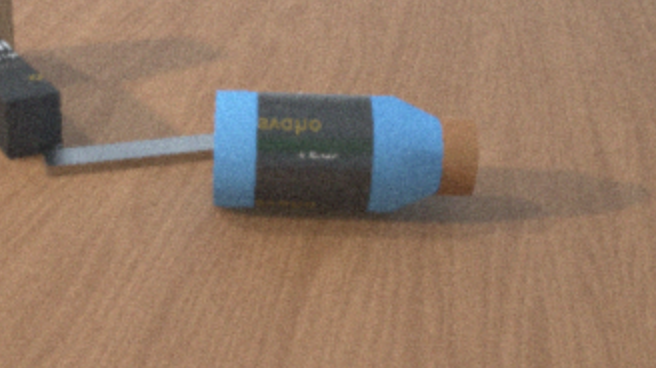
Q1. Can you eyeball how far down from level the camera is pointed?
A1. 26°

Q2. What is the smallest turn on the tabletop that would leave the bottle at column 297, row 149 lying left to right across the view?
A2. 3°

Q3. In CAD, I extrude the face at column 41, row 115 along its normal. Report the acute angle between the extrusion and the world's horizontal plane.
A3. 0°

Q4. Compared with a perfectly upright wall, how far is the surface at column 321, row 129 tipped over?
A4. 47°

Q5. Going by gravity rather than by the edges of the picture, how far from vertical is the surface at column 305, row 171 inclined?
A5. 5°

